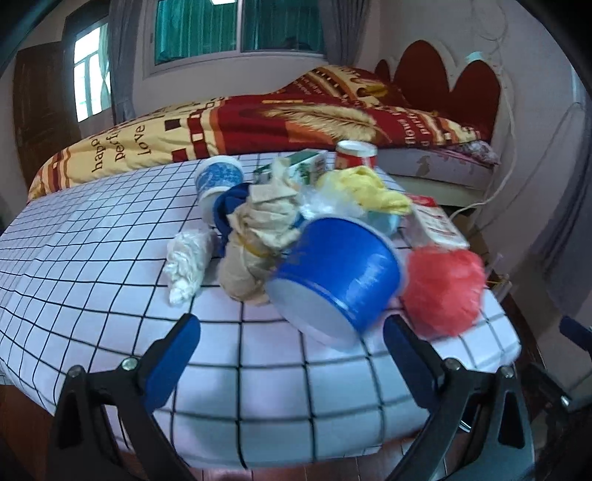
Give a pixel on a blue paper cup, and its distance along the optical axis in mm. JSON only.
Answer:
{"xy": [333, 281], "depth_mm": 112}

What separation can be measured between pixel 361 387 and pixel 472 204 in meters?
1.018

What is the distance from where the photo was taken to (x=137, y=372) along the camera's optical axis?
0.197 ft

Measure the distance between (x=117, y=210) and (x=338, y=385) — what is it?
0.418 meters

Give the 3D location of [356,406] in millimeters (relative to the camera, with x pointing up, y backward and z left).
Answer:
(-98, -116, -43)

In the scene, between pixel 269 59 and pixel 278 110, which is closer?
pixel 278 110

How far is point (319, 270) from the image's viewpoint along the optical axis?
0.117m

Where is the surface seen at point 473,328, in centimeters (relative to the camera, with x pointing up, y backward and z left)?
(-7.0, -14.7, -16.9)

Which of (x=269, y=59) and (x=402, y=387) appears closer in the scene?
(x=402, y=387)

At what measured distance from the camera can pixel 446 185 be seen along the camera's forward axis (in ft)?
2.179

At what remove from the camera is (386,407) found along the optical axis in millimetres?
112

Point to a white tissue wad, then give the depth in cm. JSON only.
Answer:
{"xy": [189, 263], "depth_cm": 18.2}

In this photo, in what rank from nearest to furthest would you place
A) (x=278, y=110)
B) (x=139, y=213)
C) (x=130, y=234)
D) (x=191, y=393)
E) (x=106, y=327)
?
(x=191, y=393)
(x=106, y=327)
(x=130, y=234)
(x=139, y=213)
(x=278, y=110)

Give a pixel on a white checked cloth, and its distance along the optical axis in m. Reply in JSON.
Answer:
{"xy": [111, 281], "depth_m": 0.193}

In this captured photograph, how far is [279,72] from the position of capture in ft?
4.822

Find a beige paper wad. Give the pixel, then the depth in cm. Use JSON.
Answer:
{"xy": [259, 229], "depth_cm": 14.6}

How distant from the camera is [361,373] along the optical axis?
0.134m

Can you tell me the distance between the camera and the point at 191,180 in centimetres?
38.7

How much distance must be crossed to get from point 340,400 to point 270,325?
77 millimetres

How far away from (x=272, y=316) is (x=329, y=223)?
8.7cm

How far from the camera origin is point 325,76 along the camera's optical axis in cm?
118.4
